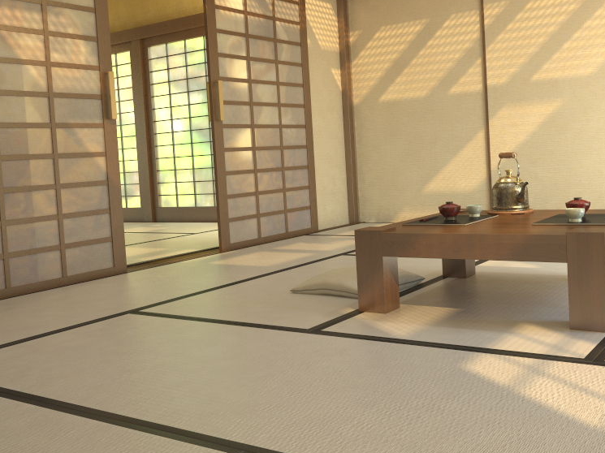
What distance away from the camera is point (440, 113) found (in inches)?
260

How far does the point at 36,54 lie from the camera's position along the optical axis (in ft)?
13.5

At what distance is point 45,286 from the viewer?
4.19 metres

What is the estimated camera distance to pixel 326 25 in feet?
22.4

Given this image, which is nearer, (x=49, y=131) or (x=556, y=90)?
(x=49, y=131)

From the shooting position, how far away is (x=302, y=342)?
2.63 m

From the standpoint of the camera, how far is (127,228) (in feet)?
26.4

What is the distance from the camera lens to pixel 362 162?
712 centimetres

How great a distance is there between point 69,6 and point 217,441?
133 inches

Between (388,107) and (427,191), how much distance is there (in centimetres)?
90

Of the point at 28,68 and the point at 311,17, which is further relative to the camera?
the point at 311,17

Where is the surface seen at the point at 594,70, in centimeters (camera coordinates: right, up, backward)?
(235, 126, -578)

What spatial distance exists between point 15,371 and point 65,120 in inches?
86.3

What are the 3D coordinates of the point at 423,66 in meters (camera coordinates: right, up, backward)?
(1.12, 1.49, -6.64)

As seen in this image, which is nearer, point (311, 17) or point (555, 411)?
point (555, 411)

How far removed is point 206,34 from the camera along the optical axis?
531 cm

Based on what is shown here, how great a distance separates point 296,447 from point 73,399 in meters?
0.79

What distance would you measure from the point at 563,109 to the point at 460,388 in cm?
451

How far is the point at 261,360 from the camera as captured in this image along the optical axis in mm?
2431

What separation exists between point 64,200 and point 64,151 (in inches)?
11.5

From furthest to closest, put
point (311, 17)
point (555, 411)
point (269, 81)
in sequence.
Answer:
point (311, 17)
point (269, 81)
point (555, 411)

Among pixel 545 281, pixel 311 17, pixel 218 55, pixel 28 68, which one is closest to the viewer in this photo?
pixel 545 281

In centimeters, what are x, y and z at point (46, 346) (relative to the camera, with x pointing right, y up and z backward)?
(-99, -46, -280)
